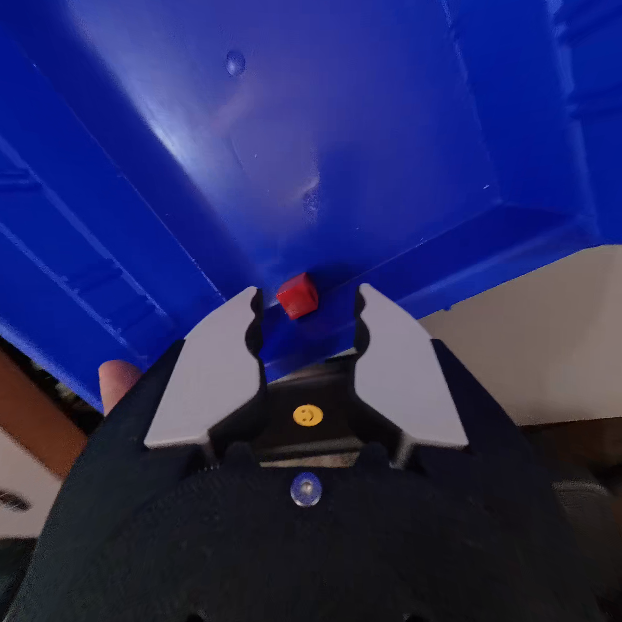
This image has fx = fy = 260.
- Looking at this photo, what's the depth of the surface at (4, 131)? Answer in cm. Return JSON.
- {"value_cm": 11.3}
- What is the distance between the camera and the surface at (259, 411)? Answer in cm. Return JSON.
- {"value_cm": 7.3}
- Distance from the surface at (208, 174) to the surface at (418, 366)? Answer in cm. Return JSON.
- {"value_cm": 15.5}
